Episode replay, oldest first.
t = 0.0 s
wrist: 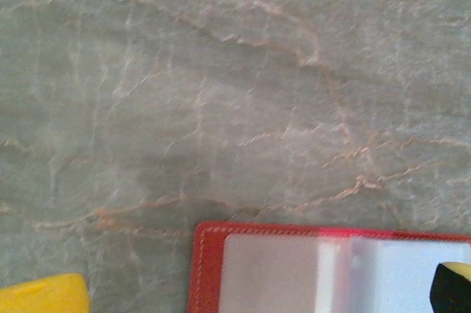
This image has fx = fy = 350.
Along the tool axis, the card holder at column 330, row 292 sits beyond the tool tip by 2.1 in.
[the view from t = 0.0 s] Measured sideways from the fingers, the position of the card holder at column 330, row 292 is 1.4 in right.
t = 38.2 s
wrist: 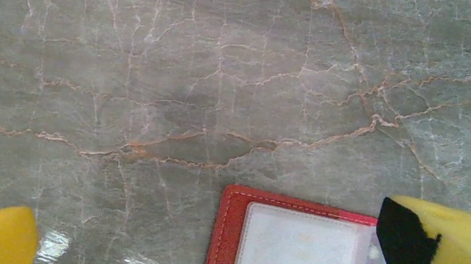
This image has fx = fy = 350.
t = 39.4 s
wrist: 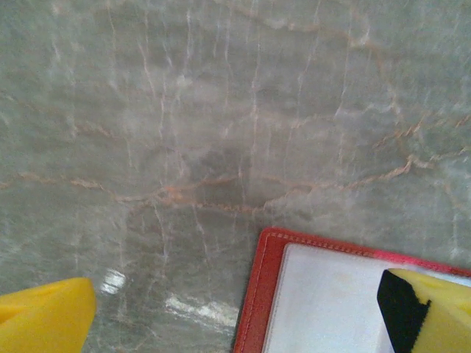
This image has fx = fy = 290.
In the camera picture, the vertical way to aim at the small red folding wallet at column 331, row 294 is down.
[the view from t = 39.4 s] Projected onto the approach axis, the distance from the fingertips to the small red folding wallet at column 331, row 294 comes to 1.5 in.
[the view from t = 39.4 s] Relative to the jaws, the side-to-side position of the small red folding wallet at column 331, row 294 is 2.0 in right.
